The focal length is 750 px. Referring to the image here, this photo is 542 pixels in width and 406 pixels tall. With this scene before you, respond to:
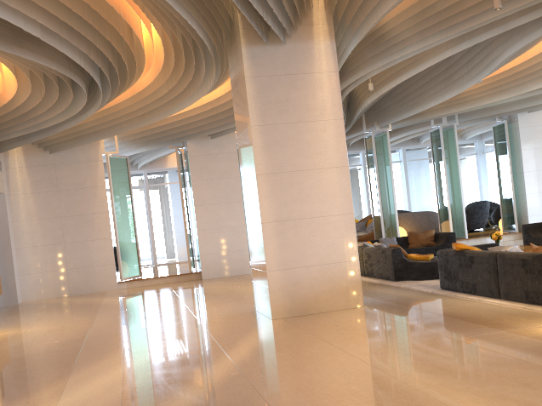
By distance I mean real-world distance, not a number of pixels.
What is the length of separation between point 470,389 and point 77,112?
10038 millimetres

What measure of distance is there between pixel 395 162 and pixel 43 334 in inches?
754

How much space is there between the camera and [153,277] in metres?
19.3

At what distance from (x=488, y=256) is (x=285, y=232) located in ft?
8.47

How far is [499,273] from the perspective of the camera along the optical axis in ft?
29.1

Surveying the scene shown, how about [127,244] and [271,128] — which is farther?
[127,244]

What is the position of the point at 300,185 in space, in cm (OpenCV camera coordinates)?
(39, -23, 982)

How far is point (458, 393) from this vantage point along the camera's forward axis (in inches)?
190

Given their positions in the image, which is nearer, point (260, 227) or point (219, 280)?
point (260, 227)

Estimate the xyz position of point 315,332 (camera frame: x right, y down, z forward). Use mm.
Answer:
(484, 1415, 8184)

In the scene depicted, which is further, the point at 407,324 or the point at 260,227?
the point at 260,227

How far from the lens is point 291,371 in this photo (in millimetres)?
6201

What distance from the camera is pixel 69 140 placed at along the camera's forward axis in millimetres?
17936

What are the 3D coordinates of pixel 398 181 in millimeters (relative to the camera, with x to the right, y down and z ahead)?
(4803, -797, 28239)

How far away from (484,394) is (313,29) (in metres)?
6.34

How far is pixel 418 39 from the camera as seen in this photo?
10.7 metres

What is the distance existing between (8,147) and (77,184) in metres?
2.10

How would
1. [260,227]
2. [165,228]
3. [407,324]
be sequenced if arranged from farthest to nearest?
[165,228] → [260,227] → [407,324]

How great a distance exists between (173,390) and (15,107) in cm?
950

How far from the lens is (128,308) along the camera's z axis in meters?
13.6

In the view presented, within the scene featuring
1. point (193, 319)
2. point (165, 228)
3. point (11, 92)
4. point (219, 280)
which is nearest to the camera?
point (193, 319)

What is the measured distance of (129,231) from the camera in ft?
64.7

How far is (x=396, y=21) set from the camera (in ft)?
35.3
